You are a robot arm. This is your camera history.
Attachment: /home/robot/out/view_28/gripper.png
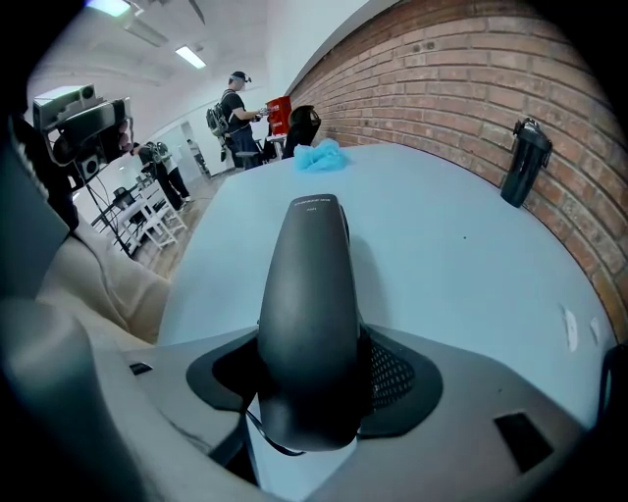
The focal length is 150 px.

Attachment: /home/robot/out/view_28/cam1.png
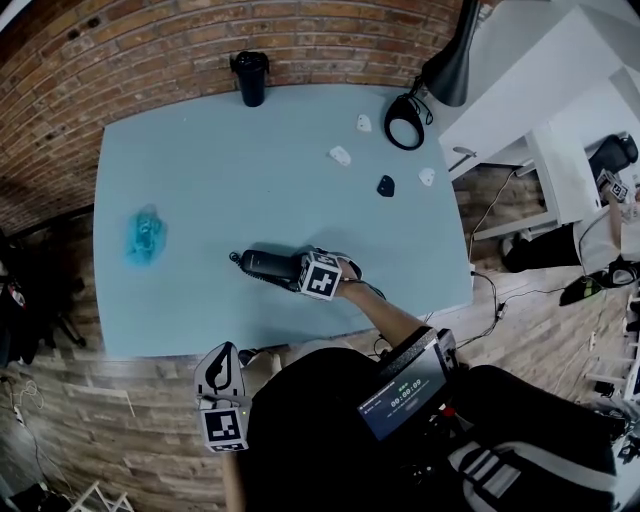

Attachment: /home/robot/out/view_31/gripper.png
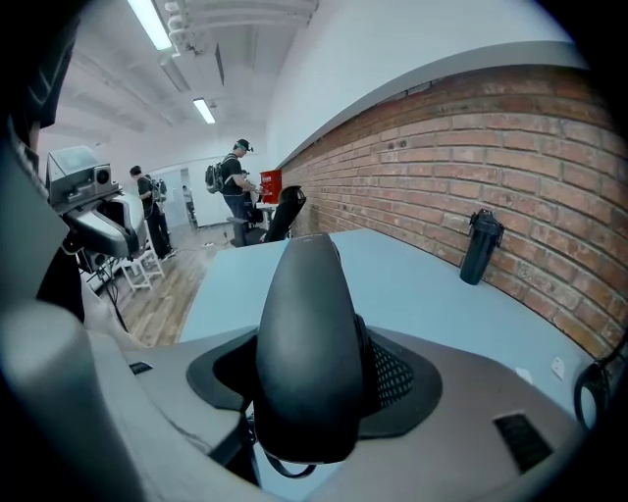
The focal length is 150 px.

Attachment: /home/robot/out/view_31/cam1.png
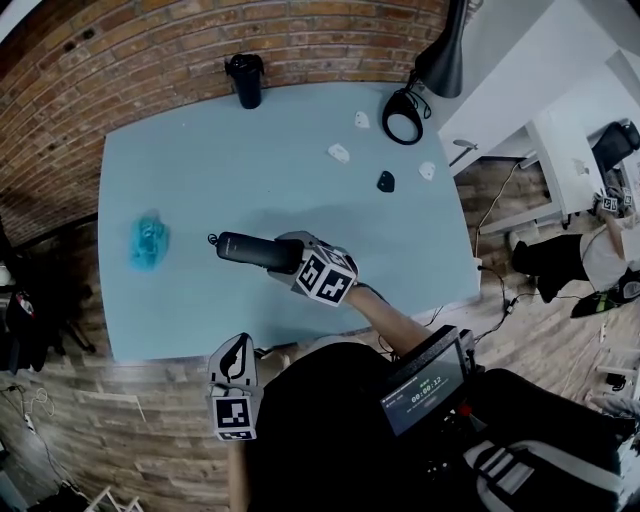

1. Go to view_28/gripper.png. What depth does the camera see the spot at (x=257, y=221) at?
Seen from the camera, the spot at (x=257, y=221) lies at a depth of 24.6 cm.
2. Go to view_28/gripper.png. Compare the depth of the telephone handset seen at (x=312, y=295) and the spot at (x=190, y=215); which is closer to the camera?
Between the telephone handset seen at (x=312, y=295) and the spot at (x=190, y=215), the lens is nearest to the telephone handset seen at (x=312, y=295).
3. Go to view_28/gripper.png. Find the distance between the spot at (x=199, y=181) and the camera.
The camera is separated from the spot at (x=199, y=181) by 362.3 cm.
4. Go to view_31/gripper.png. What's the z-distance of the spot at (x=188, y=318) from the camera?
By my estimate, the spot at (x=188, y=318) is 25.3 cm from the camera.
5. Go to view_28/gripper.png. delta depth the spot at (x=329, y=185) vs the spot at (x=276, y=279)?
The spot at (x=329, y=185) is farther from the camera than the spot at (x=276, y=279) by 20.2 cm.
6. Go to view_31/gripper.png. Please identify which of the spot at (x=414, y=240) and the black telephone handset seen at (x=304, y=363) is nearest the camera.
The nearer to the camera, of the spot at (x=414, y=240) and the black telephone handset seen at (x=304, y=363), is the black telephone handset seen at (x=304, y=363).
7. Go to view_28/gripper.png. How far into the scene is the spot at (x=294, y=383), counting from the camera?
The estimated depth of the spot at (x=294, y=383) from the camera is 6.7 cm.
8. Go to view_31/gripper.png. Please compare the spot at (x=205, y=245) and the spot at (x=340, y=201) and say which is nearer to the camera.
Of the spot at (x=205, y=245) and the spot at (x=340, y=201), the shallower in depth is the spot at (x=340, y=201).
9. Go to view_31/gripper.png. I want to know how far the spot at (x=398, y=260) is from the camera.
The estimated depth of the spot at (x=398, y=260) from the camera is 47.8 cm.
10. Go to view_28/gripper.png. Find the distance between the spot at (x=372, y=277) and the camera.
The z-distance from the camera to the spot at (x=372, y=277) is 14.4 cm.
